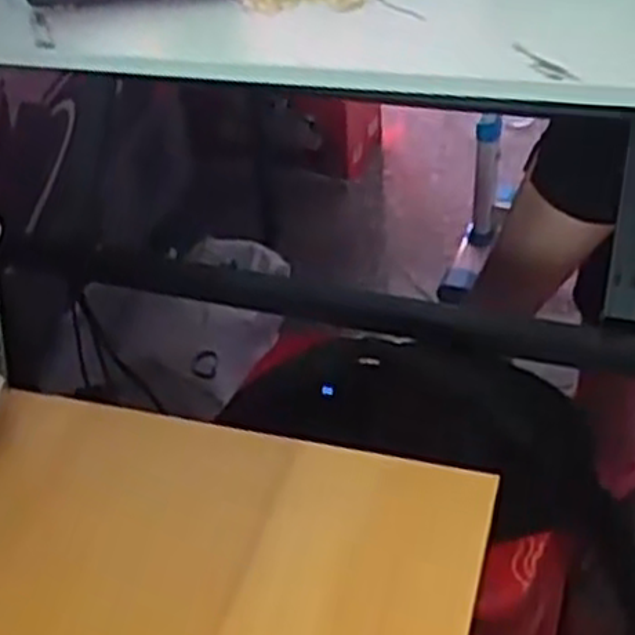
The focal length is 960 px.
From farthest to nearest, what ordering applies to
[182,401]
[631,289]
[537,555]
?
[182,401] > [631,289] > [537,555]

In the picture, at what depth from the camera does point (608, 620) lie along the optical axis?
2.550 feet

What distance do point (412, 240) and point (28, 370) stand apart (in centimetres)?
89.8

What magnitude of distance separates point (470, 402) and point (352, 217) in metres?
0.981

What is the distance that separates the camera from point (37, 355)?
3.301ft

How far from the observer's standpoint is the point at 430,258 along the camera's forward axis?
1.755m

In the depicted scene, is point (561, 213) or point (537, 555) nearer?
point (537, 555)

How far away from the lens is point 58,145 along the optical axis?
114.9cm

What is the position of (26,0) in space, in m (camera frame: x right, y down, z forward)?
(-0.226, -0.247, 0.722)

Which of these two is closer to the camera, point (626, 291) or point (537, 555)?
point (537, 555)

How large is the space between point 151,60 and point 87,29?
0.237 ft

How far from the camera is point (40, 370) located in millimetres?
1014

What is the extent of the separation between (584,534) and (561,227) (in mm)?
365

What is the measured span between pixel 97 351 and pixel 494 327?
440 millimetres

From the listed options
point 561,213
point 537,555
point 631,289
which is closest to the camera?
point 537,555

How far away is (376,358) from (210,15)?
0.970ft

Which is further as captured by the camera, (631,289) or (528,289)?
(528,289)

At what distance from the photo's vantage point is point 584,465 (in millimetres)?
756

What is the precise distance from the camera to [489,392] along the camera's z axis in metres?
0.772

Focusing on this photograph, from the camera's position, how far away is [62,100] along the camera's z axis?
114.8 cm

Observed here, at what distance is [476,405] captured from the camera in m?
0.768

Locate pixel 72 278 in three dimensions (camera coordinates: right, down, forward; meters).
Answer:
(-0.241, -0.039, 0.927)

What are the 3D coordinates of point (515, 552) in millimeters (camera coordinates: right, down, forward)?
(130, 155, 656)
